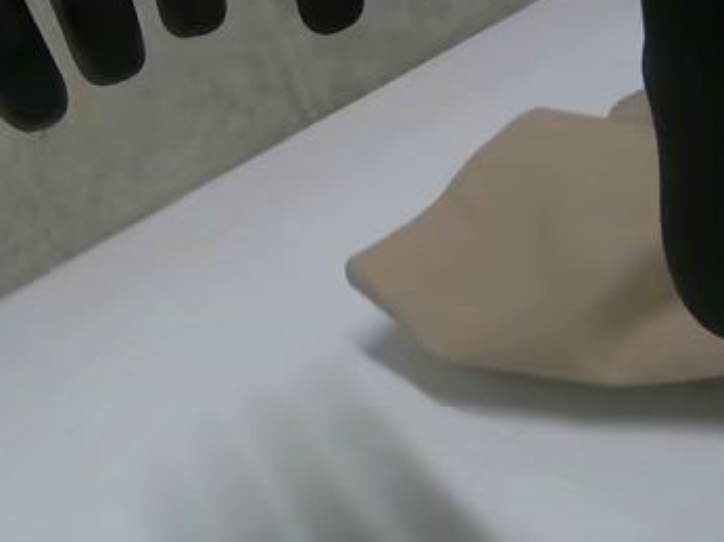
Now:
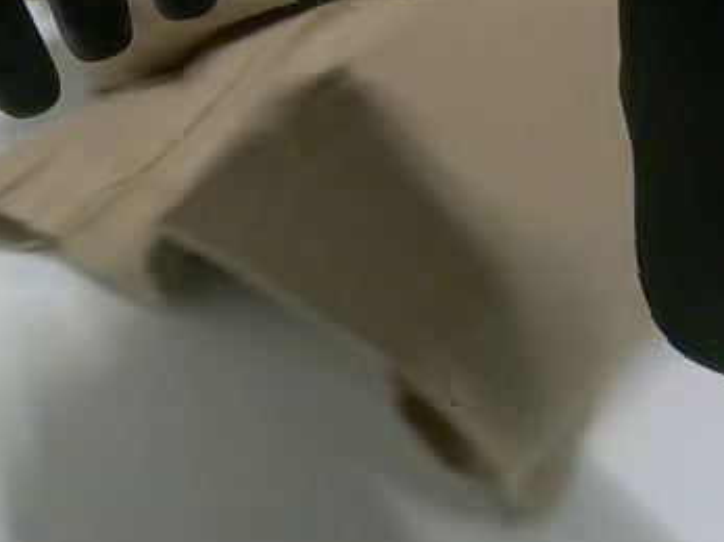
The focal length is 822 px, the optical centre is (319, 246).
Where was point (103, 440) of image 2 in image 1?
out of view
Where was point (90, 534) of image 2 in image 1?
out of view
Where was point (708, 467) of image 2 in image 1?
out of view
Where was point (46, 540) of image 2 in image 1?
out of view
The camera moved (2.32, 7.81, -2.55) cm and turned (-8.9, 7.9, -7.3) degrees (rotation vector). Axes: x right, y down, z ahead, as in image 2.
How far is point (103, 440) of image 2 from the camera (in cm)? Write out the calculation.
In image 1: out of view, so can't triangulate
Depth by eye ~ 18.6 cm
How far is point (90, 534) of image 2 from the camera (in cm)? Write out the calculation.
In image 1: out of view, so can't triangulate
Depth by eye ~ 16.4 cm
